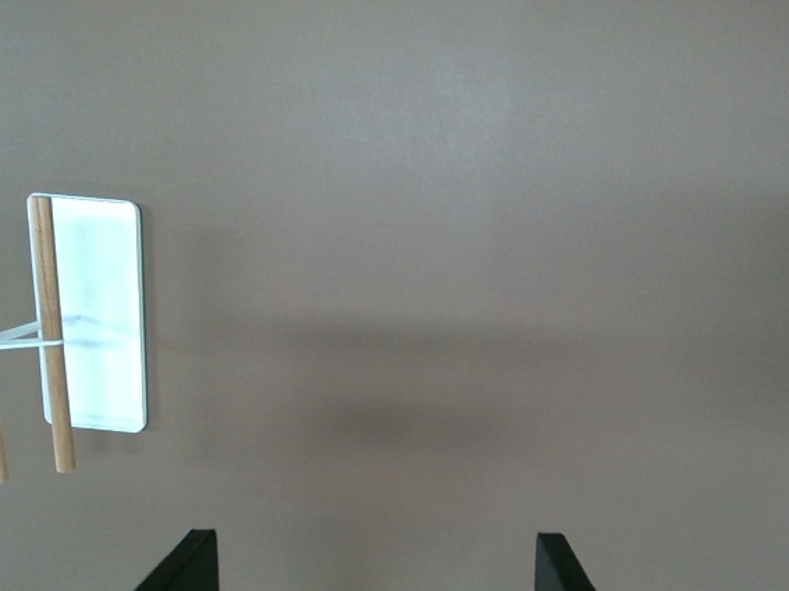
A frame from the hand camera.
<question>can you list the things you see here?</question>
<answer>pale rectangular panel, wooden rods, white wire piece, dark gripper fingers</answer>
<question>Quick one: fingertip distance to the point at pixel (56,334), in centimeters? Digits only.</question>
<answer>40.4</answer>
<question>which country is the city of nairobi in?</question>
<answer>kenya</answer>
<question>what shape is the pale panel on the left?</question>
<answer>it's a rectangle with rounded corners.</answer>
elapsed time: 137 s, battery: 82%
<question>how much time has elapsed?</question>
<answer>137 s</answer>
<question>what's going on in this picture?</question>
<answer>a pale rectangular panel and some wooden rods sit at the left of a plain grey-brown surface, with two dark gripper fingertips at the bottom.</answer>
